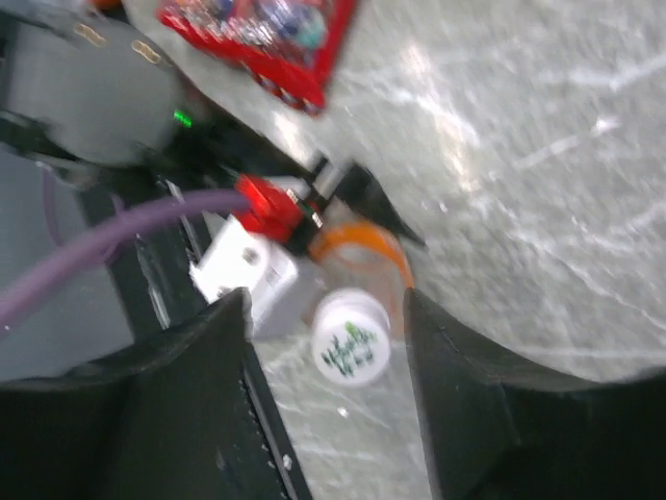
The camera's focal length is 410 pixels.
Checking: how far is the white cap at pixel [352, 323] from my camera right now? Approximately 145 millimetres.
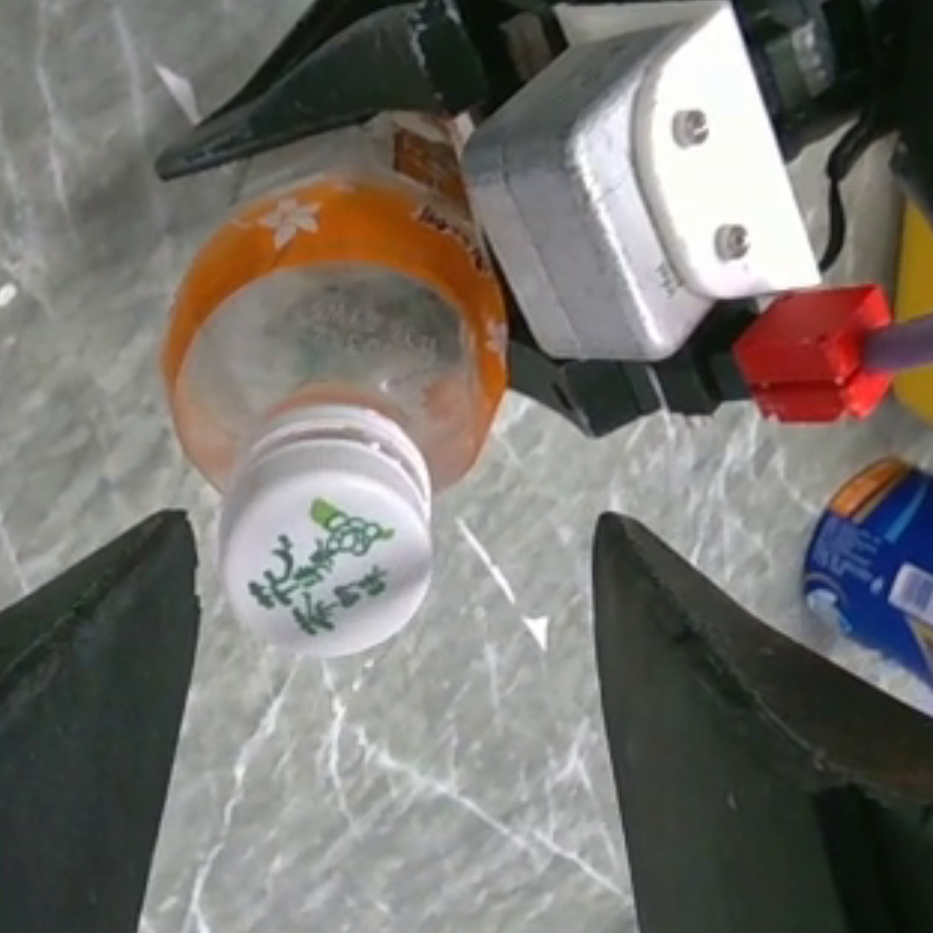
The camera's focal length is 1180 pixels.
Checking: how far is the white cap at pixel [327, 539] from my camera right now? Approximately 159 millimetres.
